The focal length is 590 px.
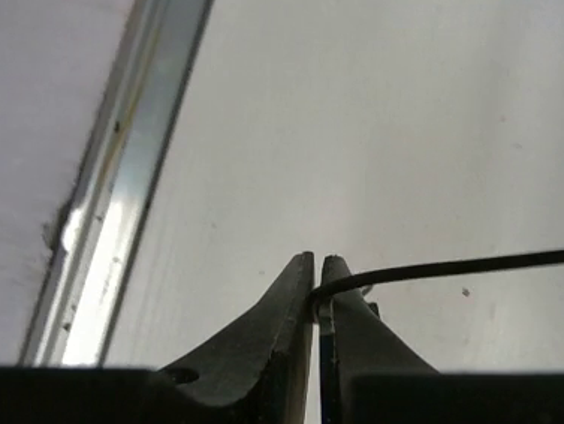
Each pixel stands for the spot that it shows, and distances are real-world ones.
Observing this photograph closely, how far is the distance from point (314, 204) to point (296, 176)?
20mm

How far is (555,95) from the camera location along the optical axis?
0.358 meters

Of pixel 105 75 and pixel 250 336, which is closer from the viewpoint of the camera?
pixel 250 336

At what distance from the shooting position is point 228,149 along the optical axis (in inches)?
13.46

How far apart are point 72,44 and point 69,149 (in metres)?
0.059

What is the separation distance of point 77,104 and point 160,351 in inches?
5.69

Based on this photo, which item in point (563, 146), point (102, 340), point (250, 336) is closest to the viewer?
point (250, 336)

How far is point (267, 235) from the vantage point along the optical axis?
34.0cm

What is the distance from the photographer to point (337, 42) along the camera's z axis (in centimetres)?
35.0

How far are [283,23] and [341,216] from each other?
4.72 inches

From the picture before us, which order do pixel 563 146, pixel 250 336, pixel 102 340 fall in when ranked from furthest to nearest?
pixel 563 146, pixel 102 340, pixel 250 336

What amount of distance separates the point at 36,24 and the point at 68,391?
1.138ft

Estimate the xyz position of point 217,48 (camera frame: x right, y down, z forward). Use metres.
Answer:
(-0.037, -0.095, 0.345)

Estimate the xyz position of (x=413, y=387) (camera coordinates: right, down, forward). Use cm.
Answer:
(0.8, 1.0, 3.4)

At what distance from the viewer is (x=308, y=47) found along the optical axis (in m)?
0.349

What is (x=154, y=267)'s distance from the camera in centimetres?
33.5

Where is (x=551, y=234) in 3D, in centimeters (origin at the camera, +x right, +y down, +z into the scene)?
(16.9, 1.4, 35.1)

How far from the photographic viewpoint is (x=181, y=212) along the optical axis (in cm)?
33.8

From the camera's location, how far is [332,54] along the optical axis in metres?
0.350

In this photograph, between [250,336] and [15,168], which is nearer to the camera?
[250,336]

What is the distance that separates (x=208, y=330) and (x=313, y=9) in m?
0.197

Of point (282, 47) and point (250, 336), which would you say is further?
point (282, 47)

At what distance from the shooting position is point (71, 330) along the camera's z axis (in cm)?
33.0
